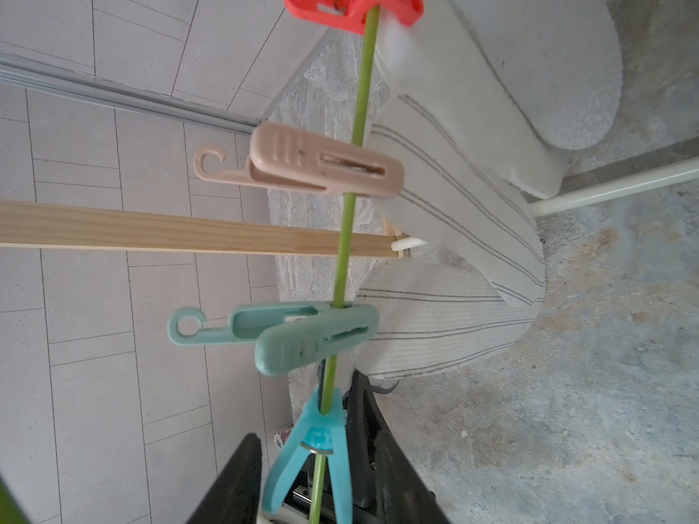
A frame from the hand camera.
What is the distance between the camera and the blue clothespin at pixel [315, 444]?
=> About 112 mm.
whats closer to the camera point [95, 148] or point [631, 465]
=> Closer: point [631, 465]
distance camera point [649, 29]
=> Its depth is about 259 mm.
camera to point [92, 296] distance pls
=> I'd say 502 mm.
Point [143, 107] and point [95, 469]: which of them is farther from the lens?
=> The farther one is point [143, 107].
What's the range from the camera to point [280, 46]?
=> Somewhere near 551 mm.
